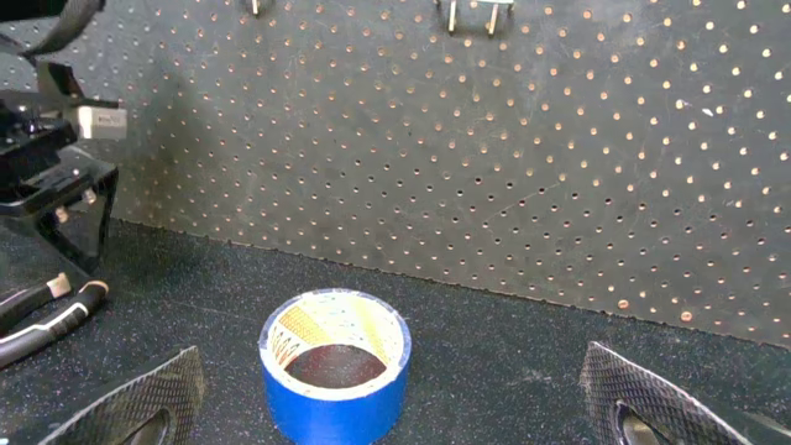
Toward the tape roll at (336, 340), the dark perforated pegboard at (545, 161) must move in the image in this vertical direction: down.
To place the tape roll at (336, 340) at the dark perforated pegboard at (545, 161), the robot would have to move it horizontally to the right in the image.
